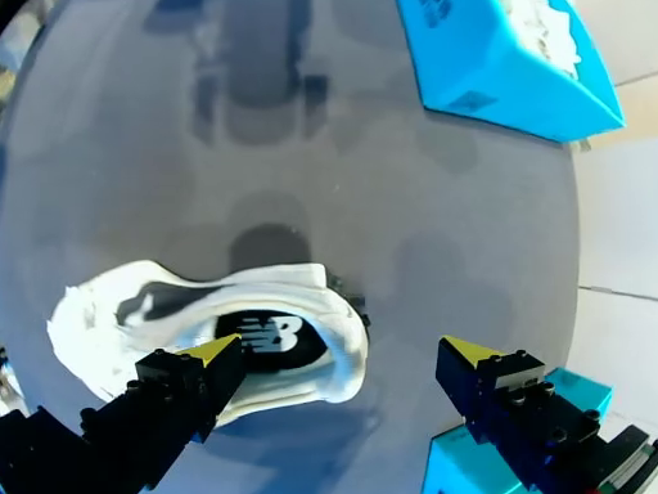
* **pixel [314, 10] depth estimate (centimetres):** 22.5
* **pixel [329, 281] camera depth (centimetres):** 23.9
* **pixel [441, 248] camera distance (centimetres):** 26.2
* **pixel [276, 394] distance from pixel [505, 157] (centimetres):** 35.5
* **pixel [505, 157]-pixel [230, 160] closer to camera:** pixel [230, 160]
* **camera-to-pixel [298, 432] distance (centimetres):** 24.0
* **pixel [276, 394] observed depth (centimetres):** 15.1
